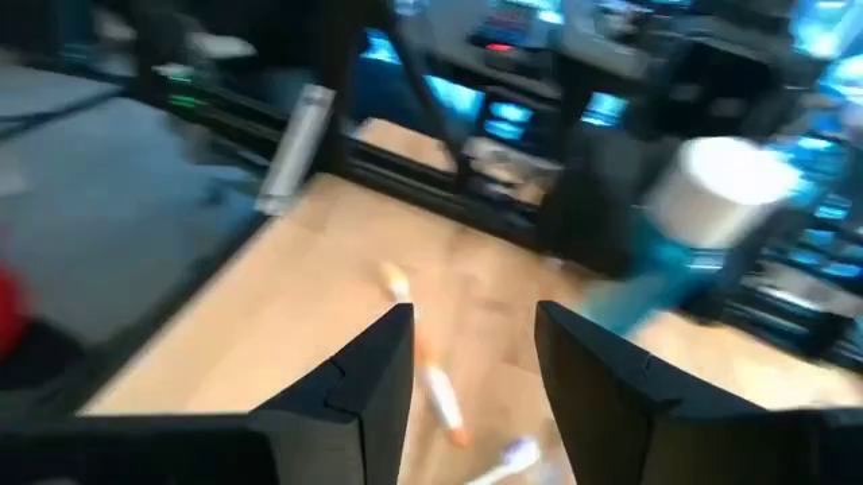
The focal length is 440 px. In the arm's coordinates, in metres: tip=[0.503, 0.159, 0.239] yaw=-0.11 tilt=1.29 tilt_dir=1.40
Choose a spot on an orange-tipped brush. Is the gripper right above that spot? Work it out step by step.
Orange-tipped brush: at (425, 377)
Spot straight below the gripper: below the image
Offset right in the image ≈ 0.031 m
Offset up in the image ≈ 0.151 m
Image right, in the arm's axes = (cos(yaw), sin(yaw)) = (cos(-0.11), sin(-0.11)) = (0.994, -0.110)
Image up, in the arm's axes = (-sin(yaw), cos(yaw)) = (0.110, 0.994)
Move = offset right * image right + offset up * image up = 0.031 * (0.994, -0.110) + 0.151 * (0.110, 0.994) = (0.047, 0.147) m
Target = tip + move = (0.503, 0.159) + (0.047, 0.147) = (0.550, 0.306) m
Distance to move = sqrt(0.047^2 + 0.147^2) = 0.154 m
Lined up (within 0.02 m)? 0.154 >= 0.02, so no
